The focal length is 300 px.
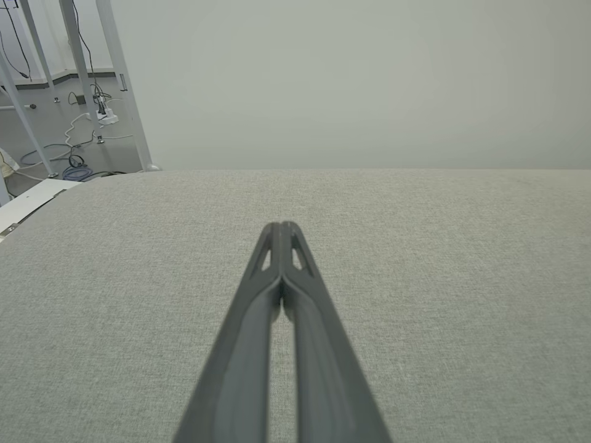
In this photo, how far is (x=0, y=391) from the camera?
19.0 centimetres

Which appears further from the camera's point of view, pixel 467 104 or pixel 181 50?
pixel 467 104

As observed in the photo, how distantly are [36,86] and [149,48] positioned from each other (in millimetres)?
2909

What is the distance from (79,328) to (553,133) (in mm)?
871

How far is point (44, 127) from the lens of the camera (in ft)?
5.514

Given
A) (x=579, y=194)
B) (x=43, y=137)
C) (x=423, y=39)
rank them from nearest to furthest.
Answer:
(x=579, y=194) → (x=423, y=39) → (x=43, y=137)

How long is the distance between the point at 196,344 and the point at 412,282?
0.190m

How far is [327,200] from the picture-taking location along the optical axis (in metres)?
0.379

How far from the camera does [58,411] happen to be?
0.185 metres

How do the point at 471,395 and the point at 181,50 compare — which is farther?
the point at 181,50

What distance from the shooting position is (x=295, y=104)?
2.007 ft

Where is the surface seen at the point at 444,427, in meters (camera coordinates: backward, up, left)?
(-0.193, -0.128, -0.093)

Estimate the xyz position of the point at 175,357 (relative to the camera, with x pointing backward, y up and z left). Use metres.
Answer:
(-0.216, -0.101, 0.088)

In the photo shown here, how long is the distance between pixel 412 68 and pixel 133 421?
25.55 inches

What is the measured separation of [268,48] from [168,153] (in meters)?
0.338

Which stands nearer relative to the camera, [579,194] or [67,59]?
[579,194]

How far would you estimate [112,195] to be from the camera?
40.0 cm

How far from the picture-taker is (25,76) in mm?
2364

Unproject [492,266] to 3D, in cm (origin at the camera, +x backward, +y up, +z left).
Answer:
(-29.3, -4.1, -18.4)

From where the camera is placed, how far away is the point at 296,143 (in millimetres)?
665

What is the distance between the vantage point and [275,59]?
0.558 m

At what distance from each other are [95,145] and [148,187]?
138.5 cm

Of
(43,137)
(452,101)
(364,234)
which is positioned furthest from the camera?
(43,137)
